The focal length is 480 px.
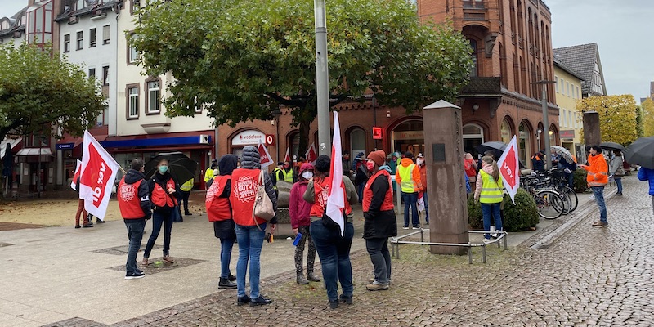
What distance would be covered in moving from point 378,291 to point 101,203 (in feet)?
16.3

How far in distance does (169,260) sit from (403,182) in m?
6.10

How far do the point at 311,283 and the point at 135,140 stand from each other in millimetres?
28822

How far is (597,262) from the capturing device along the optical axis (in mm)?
7418

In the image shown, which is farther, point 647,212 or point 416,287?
point 647,212

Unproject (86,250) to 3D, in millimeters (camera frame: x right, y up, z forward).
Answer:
(-5101, -1845, 10172)

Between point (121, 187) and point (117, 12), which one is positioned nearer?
point (121, 187)

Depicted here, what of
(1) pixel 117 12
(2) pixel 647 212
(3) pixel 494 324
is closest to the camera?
(3) pixel 494 324

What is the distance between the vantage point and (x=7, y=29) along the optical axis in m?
43.7

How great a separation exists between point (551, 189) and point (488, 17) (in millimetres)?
12737

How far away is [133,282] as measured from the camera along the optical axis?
7078 mm

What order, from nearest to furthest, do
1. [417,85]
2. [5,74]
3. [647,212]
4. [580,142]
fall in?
[647,212] → [417,85] → [5,74] → [580,142]

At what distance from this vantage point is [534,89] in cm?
3156

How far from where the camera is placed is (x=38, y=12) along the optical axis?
3716 cm

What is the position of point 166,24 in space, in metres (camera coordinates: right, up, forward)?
(-5.26, 4.57, 15.73)

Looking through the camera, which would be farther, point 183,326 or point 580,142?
point 580,142

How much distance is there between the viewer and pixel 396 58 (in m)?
17.0

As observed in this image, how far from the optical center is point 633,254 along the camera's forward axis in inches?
310

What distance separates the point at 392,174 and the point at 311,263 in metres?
11.6

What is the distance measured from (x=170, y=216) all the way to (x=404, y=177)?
612 cm

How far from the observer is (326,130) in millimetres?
9141

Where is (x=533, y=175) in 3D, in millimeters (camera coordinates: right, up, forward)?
(6211, -357, 14445)

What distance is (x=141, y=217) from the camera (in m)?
7.37
